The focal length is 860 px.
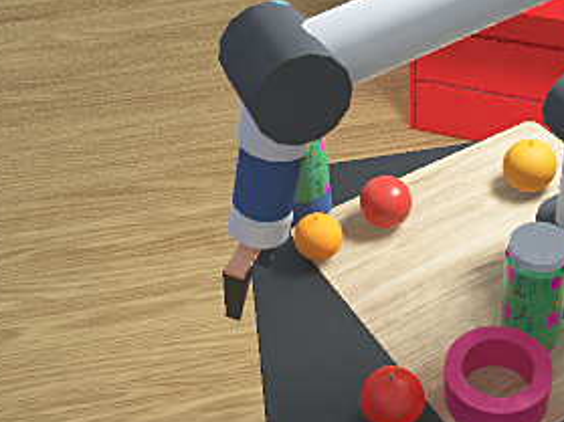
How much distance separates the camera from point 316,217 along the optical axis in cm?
106.3

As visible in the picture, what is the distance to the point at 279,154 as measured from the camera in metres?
0.764

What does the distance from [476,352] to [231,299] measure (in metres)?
0.275

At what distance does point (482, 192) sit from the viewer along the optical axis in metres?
1.151

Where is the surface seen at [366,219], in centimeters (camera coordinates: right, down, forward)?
(10.9, 1.0, 110.8)

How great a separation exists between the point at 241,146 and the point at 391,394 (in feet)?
0.969

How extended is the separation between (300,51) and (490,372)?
44.5 centimetres

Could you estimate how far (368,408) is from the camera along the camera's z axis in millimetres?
872

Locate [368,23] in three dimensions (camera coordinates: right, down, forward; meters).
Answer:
(0.073, -0.158, 0.725)

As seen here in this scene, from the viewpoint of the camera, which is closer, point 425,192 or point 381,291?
point 381,291

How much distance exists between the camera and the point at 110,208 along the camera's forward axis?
7.395 ft

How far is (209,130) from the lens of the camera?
2455 millimetres

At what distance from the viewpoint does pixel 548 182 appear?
1.114 m

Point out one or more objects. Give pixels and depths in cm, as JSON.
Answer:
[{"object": "jar", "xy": [536, 281], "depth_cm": 85.4}]

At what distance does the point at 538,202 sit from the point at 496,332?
0.276m

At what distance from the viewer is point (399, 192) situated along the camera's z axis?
108.5cm
